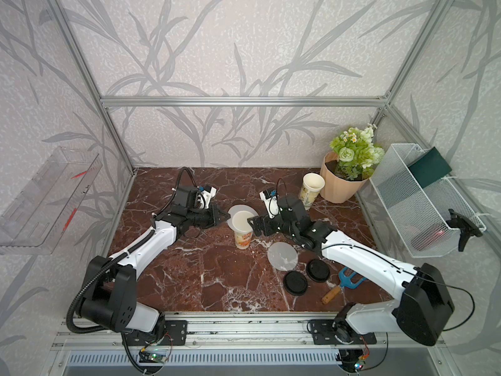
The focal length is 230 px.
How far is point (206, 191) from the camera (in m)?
0.790
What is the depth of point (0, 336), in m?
0.572
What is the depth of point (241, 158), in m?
1.236
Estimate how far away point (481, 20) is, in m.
0.622
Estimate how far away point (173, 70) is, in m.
0.888
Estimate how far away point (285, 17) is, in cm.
75.9
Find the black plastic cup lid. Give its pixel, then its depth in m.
(295, 284), 0.835 m
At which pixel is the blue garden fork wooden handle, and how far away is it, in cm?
(345, 282), 84.9 cm
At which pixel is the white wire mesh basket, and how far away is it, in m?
(427, 208), 0.645 m
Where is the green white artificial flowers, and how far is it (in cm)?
(358, 154), 87.9 cm
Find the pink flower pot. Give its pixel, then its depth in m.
(334, 188), 0.993 m
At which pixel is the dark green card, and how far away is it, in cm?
(429, 168), 73.5 cm
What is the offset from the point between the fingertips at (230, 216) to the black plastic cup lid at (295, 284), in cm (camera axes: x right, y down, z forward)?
23.5, 24.5, 0.9
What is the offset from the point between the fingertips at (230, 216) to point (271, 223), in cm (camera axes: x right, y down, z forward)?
12.7, 0.7, -10.9
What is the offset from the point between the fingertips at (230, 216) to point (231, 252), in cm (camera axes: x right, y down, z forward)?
0.1, 15.6, 11.1
